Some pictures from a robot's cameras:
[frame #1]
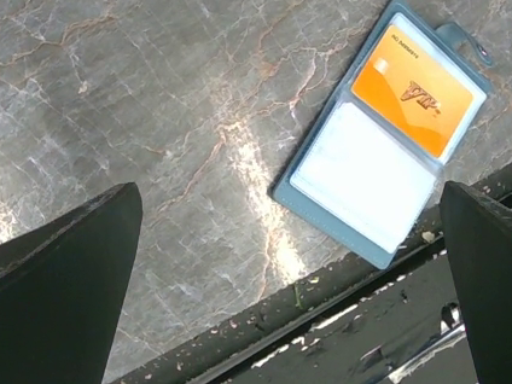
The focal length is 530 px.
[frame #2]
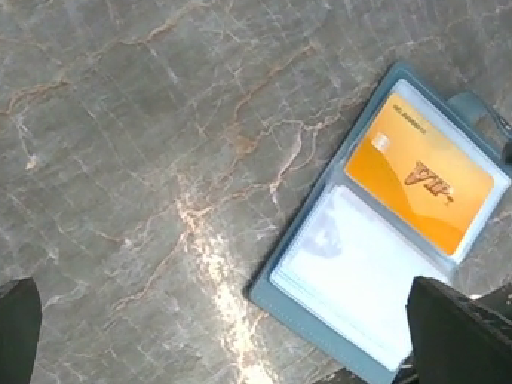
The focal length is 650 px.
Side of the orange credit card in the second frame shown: right.
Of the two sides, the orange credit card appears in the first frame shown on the right.
